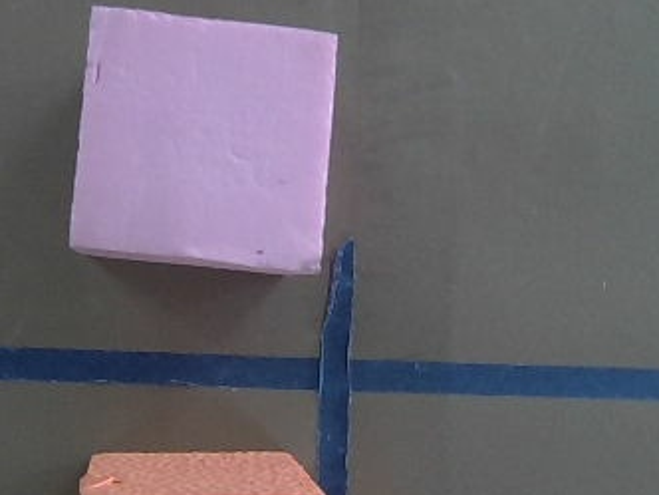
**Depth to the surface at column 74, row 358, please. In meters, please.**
0.271 meters

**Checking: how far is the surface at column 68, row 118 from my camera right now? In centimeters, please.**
27.4 centimeters

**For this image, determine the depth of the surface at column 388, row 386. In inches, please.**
11.4 inches

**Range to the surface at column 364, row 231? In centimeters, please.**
29.2 centimeters

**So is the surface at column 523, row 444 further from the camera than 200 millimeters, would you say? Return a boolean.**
true

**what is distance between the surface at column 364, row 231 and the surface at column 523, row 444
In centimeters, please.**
8.2 centimeters

